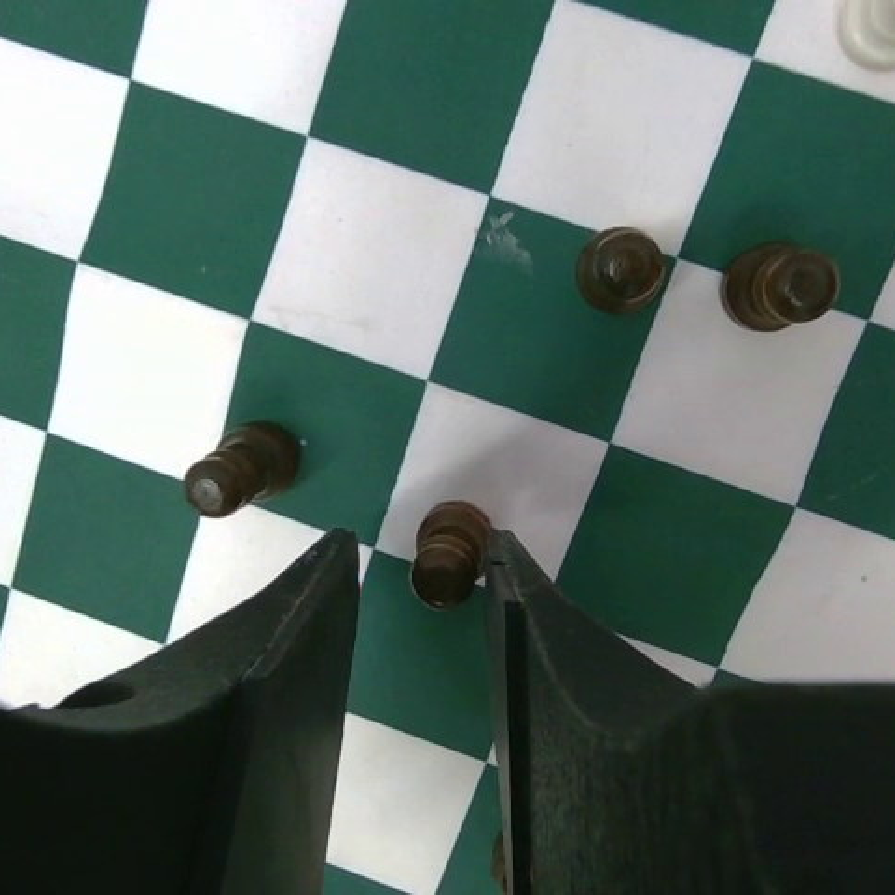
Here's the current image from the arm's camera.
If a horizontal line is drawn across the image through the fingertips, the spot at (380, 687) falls below it.
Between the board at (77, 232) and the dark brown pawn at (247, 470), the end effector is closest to the dark brown pawn.
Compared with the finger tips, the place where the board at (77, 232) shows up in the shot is higher.
